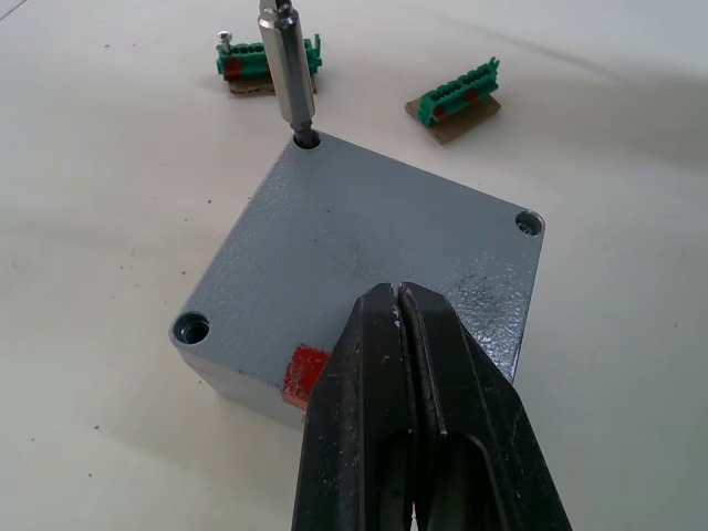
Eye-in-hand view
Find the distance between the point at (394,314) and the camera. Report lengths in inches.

3.2 inches

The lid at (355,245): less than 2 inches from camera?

no

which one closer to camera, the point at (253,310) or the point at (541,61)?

the point at (253,310)

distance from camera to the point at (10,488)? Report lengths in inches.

4.9 inches

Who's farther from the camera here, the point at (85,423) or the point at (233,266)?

the point at (85,423)

